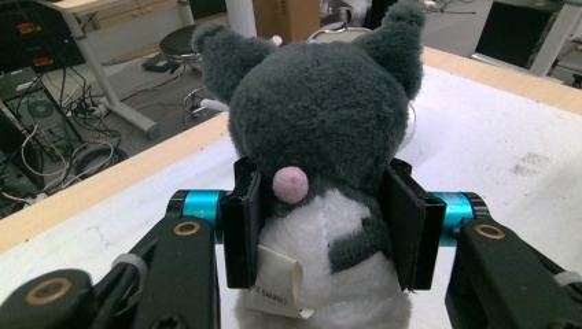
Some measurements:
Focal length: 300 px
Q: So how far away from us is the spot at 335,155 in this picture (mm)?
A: ~85 mm
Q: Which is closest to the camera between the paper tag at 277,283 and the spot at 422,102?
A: the paper tag at 277,283
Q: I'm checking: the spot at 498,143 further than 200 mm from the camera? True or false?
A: true
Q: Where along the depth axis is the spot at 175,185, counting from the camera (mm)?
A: ~338 mm
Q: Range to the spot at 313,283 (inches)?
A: ~3.1 in
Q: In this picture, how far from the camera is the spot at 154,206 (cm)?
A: ~31.7 cm
